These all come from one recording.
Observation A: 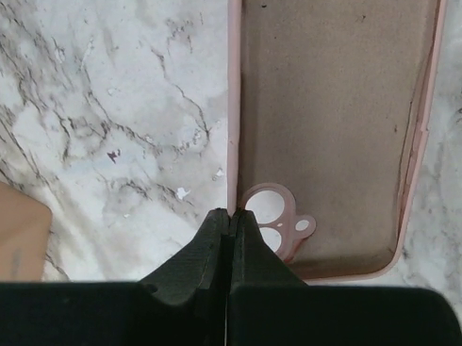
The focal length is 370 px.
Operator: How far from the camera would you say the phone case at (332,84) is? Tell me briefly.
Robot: That's 138 millimetres.
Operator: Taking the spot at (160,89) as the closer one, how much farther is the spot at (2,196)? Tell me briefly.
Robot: 49 millimetres more distance.
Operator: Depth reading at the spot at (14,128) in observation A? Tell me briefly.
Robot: I'd say 237 millimetres.
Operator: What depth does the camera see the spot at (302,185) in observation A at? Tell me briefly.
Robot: I'd estimate 149 millimetres.
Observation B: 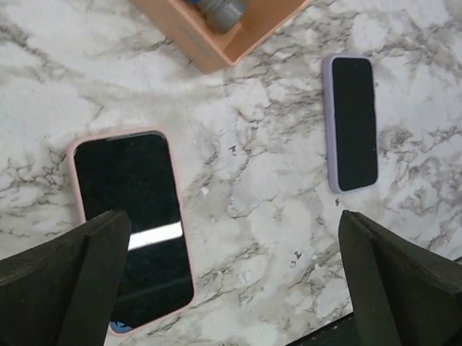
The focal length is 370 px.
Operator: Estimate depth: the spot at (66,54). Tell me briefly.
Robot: About 260 millimetres from the camera.
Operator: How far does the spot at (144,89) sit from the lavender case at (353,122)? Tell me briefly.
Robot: Around 235 millimetres, point to point.
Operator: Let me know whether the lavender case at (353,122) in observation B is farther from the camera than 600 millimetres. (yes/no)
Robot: No.
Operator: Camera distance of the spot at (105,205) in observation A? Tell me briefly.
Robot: Depth: 235 millimetres.
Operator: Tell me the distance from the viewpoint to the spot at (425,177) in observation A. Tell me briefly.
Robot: Approximately 168 millimetres.
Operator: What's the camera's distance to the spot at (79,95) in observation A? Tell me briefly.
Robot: I'd say 213 millimetres.
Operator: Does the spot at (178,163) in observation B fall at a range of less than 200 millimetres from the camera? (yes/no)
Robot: No.
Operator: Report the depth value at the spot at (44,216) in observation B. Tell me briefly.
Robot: The camera is 258 millimetres from the spot at (44,216) in observation B.
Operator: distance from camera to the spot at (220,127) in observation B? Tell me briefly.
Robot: Somewhere near 330 millimetres.
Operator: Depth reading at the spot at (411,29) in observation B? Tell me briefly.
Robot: The spot at (411,29) in observation B sits about 480 millimetres away.
